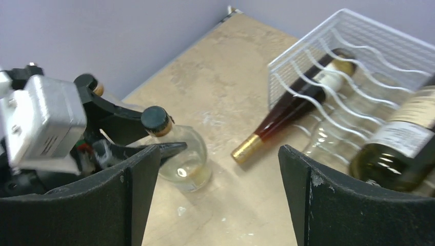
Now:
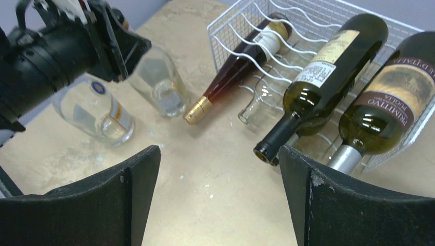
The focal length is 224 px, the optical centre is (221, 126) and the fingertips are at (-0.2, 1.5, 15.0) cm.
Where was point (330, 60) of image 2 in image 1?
[421, 123]
